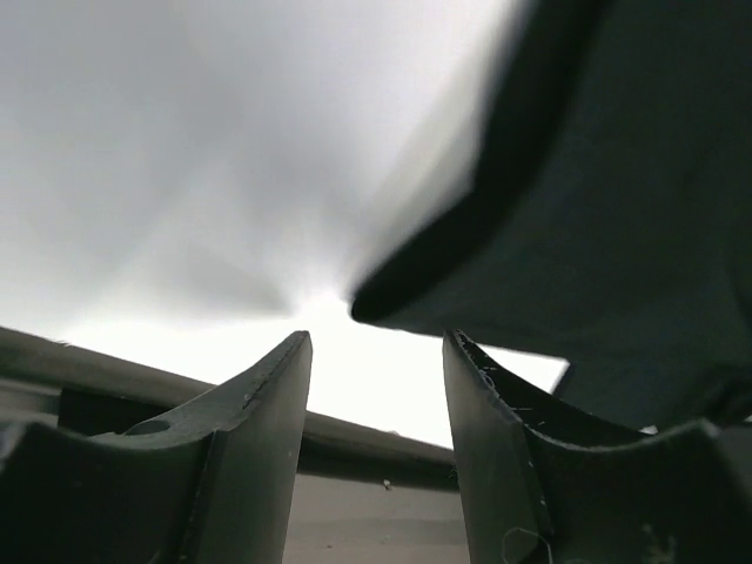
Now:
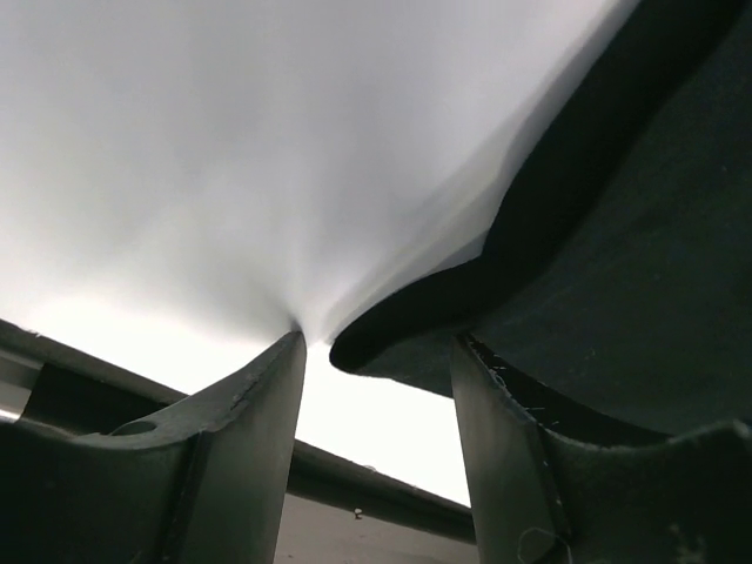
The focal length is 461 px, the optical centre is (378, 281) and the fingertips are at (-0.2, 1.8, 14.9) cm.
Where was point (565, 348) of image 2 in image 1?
[547, 269]
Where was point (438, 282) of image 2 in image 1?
[436, 225]
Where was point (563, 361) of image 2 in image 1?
[547, 282]
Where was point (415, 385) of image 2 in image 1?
[432, 334]
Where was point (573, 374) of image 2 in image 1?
[559, 294]
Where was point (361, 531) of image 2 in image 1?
[393, 504]
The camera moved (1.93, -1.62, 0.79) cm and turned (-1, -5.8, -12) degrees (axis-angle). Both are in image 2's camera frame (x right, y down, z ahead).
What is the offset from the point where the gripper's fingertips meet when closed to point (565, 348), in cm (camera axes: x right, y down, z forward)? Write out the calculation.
Match in image 1: (547, 269)
Lens distortion: small
Without the rotation = (547, 269) rotated by (1, 5.8, 12) degrees = (601, 302)
Shift in y = 302 - 348 = -46 px
Pixels from centre = 302 - 281 = 21 px
Depth = (focal length * move down - pixels from centre * move ahead) / shift = (461 * (-1.62) - 21 * 0.79) / (-46) = (-746.82 - 16.59) / (-46) = -763.41 / (-46) = 16.6 cm
Right of the camera = (x - centre x) * depth / focal length = (565 - 378) * 16.6 / 461 = 6.7 cm
Down from the camera = (y - centre y) * depth / focal length = (348 - 281) * 16.6 / 461 = 2.4 cm
From the fingertips = (right, down, depth) - fingertips = (6.7, 2.4, 16.6) - (-0.2, 1.8, 14.9) = (6.9, 0.6, 1.7) cm
If I closed now, would that point be between the fingertips? no
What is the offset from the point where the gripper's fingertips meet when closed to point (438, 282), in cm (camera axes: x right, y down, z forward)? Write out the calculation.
Match in image 1: (436, 225)
Lens distortion: small
Without the rotation = (436, 225) rotated by (1, 5.8, 12) degrees = (496, 234)
Shift in x = 496 - 438 = 58 px
Pixels from centre = 496 - 378 = 118 px
Depth = (focal length * move right - pixels from centre * move ahead) / shift = (461 * 1.93 - 118 * 0.79) / 58 = (889.73 - 93.22) / 58 = 796.51 / 58 = 13.7 cm
Right of the camera = (x - centre x) * depth / focal length = (438 - 378) * 13.7 / 461 = 1.8 cm
Down from the camera = (y - centre y) * depth / focal length = (282 - 281) * 13.7 / 461 = 0.0 cm
From the fingertips = (right, down, depth) - fingertips = (1.8, 0.0, 13.7) - (-0.2, 1.8, 14.9) = (2.0, -1.8, -1.2) cm
If I closed now, would that point be between the fingertips? no
